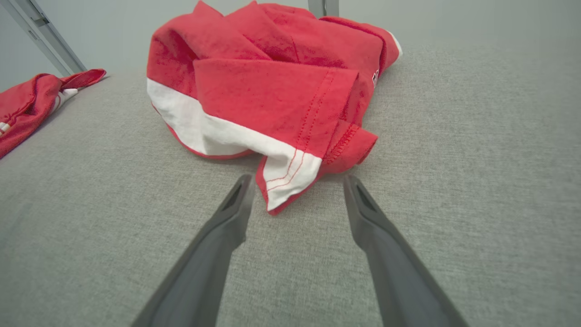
Less than 6cm from the camera: is that where the garment at (272, 86) is? (Y/N)
Answer:
N.
What distance is pixel (115, 240) from the camera at?
Answer:
It's about 15.8cm away.
How far into the scene is pixel (41, 131), counting from the camera?
Answer:
The camera is 31.0cm from pixel (41, 131).
What's the range from the camera to pixel (491, 94)?
Answer:
It's 18.3cm away.
Pixel (56, 24) — depth?
Answer:
Roughly 77.5cm from the viewpoint.
Taking 30cm as the threshold, is pixel (440, 29) beyond it from the camera? (Y/N)
Answer:
Y.
Guess how far pixel (317, 78) is from the lens.
Answer:
It's 13.7cm away.
From the camera, how far is pixel (437, 60)?
Answer:
Roughly 23.7cm.
